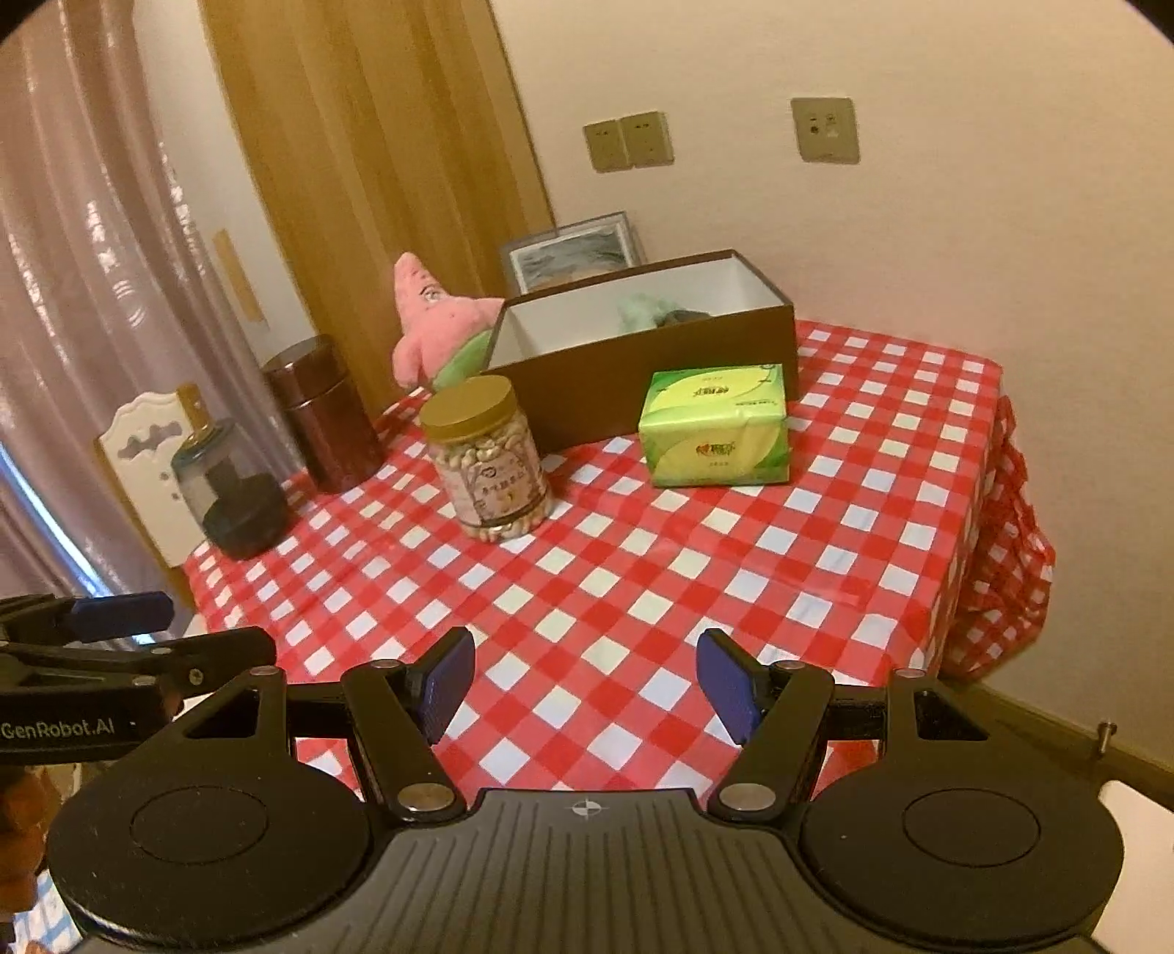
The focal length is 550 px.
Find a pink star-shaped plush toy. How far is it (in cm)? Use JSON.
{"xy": [442, 349], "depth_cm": 74.4}
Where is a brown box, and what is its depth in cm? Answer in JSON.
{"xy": [580, 376], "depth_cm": 57.3}
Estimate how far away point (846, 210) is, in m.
0.593
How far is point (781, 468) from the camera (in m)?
0.477
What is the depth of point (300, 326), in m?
0.780
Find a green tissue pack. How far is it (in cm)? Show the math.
Location: (711, 425)
Opposite edges: (638, 432), (786, 422)
Size in pixels = sqrt((786 - 638)**2 + (432 - 422)**2) = 148 px
True size ~ 13.2 cm
Distance from the camera = focal length * true size / size in pixels = 550 * 13.2 / 148 = 49.1 cm
